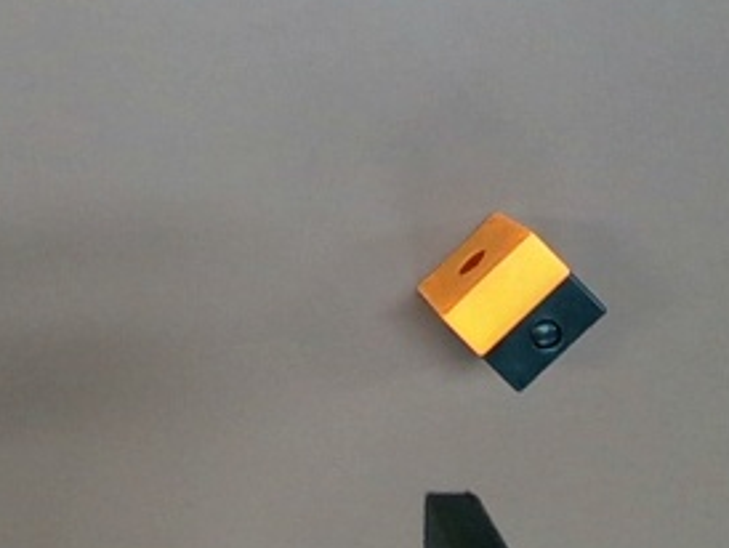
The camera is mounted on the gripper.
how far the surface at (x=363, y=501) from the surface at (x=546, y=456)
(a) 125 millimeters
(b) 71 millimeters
a
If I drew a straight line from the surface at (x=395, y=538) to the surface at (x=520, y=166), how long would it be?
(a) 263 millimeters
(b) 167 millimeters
a
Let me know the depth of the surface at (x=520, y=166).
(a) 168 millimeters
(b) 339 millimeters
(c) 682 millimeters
c
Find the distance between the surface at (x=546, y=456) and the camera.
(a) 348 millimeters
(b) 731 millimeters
b
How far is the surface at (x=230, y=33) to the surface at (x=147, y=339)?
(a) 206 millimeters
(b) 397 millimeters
a
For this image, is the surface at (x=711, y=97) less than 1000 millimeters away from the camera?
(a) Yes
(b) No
a
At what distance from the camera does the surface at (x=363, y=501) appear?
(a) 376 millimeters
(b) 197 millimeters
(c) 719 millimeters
c
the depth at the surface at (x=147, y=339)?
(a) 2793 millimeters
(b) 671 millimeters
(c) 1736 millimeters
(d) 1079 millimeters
b
